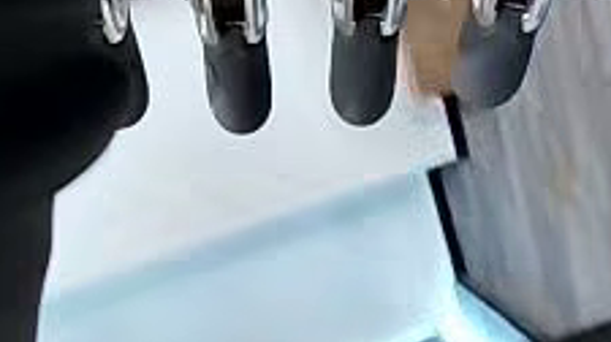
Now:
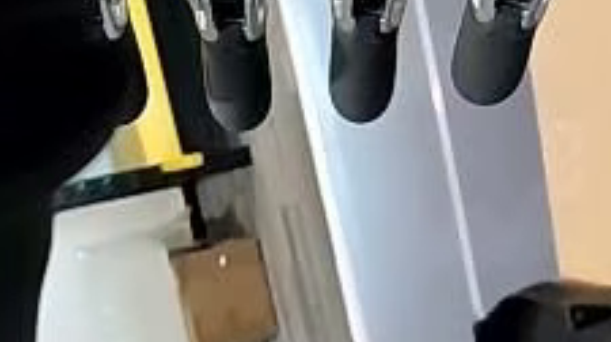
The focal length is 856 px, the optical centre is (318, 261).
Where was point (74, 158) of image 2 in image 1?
on the gripper
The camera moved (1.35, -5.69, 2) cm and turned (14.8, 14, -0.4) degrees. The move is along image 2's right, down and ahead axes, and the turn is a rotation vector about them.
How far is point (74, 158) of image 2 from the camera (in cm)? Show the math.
Same point in image 1: it moves with the camera, so can't triangulate
Depth by eye ~ 6.4 cm
